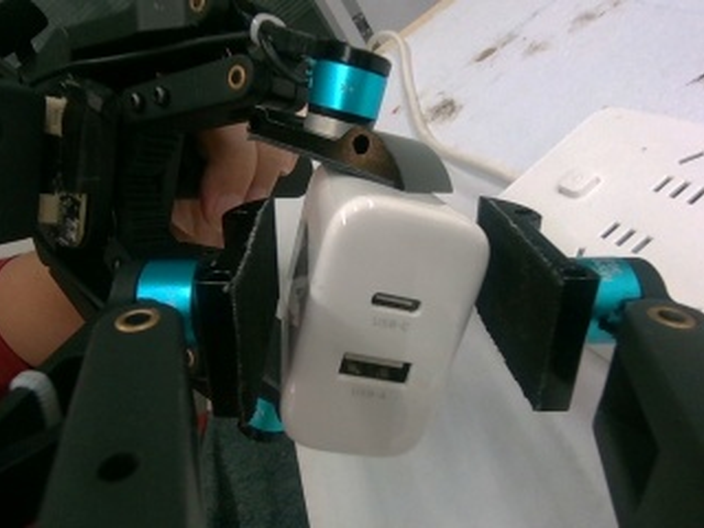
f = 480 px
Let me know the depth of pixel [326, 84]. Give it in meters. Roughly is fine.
Somewhere near 0.11 m.
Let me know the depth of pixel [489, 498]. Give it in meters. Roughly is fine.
Somewhere near 0.16 m.
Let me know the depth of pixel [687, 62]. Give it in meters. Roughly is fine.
Somewhere near 0.24 m.
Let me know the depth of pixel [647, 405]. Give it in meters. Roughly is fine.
Somewhere near 0.07 m.
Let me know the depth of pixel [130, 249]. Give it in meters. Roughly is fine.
Somewhere near 0.14 m.
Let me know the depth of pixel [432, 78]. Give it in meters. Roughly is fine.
Somewhere near 0.40 m.
